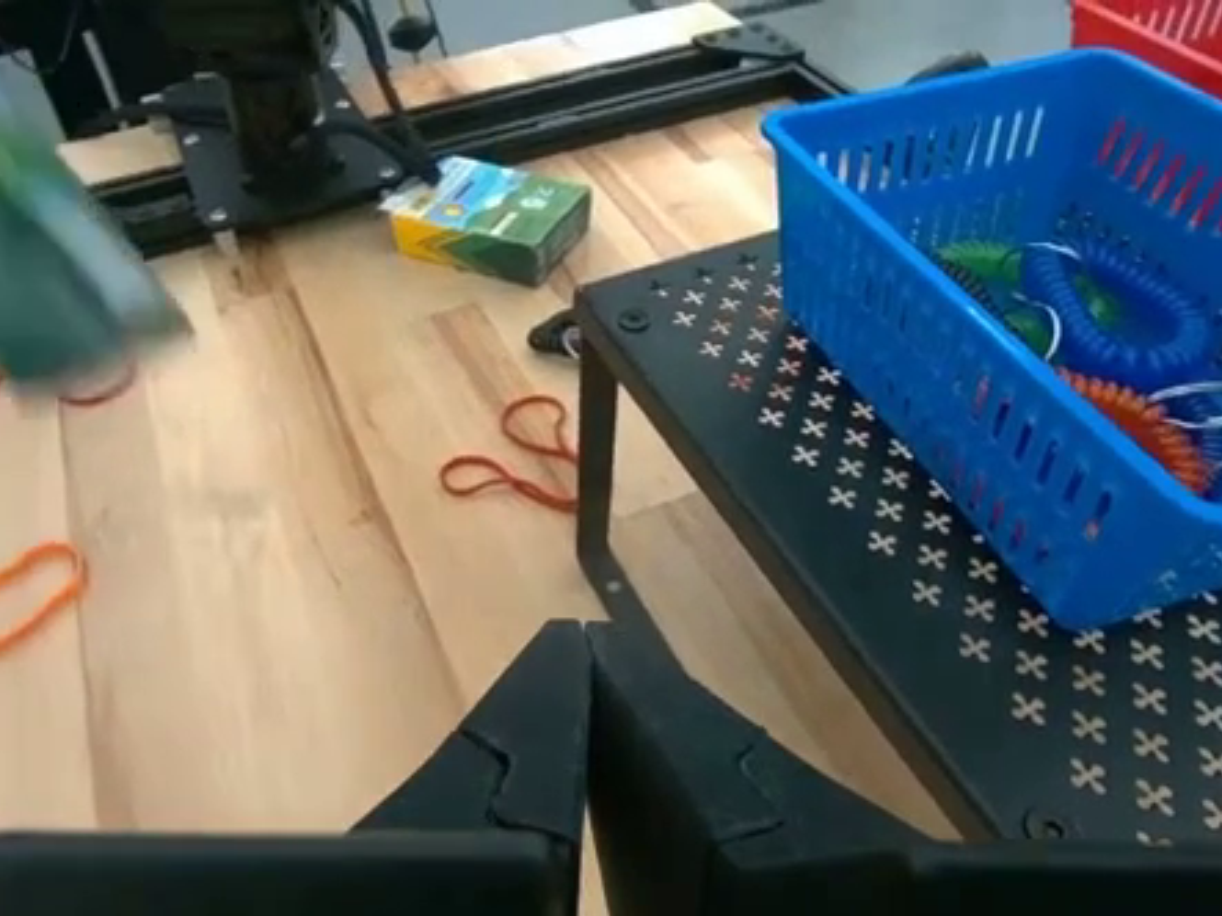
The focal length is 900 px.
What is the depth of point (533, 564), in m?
0.384
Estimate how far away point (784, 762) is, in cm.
6.9
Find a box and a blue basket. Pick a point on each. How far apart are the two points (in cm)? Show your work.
Box: pixel (497, 222), depth ~ 51.1 cm
Blue basket: pixel (1066, 150), depth ~ 26.1 cm
Gap across the image ~ 18.0 cm
Depth gap = 51.1 - 26.1 = 25.0 cm
Total distance = sqrt(gap across the image**2 + depth gap**2) = sqrt(18.0**2 + 25.0**2) = 30.8 cm
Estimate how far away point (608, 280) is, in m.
0.287
